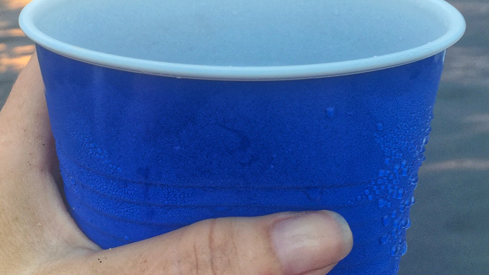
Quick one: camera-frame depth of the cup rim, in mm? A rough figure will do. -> 166 millimeters
